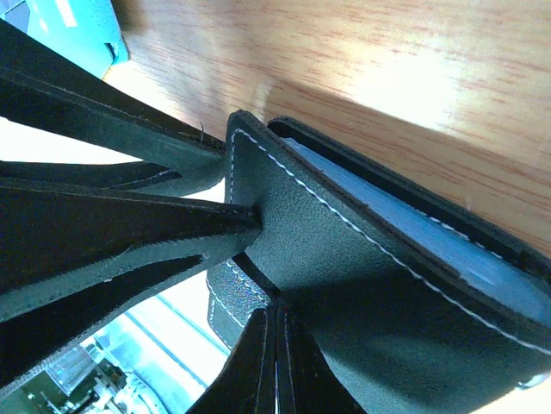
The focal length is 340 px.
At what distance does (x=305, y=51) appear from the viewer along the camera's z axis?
6.8 centimetres

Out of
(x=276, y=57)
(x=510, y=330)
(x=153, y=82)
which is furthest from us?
(x=153, y=82)

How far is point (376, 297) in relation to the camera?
6.8cm

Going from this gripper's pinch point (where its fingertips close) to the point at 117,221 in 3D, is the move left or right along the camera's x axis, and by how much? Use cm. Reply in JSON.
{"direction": "left", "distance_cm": 2.6}

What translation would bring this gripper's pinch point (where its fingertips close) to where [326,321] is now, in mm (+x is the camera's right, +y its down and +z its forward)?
(13, -5, -11)

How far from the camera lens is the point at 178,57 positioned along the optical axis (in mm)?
93

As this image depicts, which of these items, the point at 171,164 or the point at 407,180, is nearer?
the point at 407,180

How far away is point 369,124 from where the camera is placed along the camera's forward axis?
0.068 meters

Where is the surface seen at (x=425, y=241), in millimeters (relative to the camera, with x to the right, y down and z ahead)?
(28, 7, 62)

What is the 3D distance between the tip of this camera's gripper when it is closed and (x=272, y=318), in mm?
12

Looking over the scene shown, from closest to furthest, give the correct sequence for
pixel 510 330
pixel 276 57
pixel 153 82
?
pixel 510 330 → pixel 276 57 → pixel 153 82

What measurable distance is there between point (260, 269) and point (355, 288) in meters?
0.033

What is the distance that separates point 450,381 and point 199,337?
20.2 cm

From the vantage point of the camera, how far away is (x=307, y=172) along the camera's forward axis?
0.225ft

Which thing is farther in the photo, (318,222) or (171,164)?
(171,164)

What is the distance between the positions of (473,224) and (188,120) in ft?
0.270

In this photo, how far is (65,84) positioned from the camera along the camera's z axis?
64 mm

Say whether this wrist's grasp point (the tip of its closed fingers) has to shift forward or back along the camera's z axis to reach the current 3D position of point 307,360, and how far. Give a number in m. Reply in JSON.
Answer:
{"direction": "back", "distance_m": 0.032}

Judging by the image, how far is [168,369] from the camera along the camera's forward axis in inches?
13.75

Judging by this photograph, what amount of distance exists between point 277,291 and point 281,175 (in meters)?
0.036

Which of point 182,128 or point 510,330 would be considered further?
point 182,128

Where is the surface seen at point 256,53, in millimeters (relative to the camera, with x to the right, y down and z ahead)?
(-4, -34, 76)

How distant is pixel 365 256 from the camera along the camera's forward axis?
2.57 inches

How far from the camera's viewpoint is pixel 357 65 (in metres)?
0.063

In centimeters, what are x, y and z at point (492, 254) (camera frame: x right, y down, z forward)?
(4.0, 0.9, 6.2)

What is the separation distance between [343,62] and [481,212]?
0.126ft

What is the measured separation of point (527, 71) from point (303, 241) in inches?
1.96
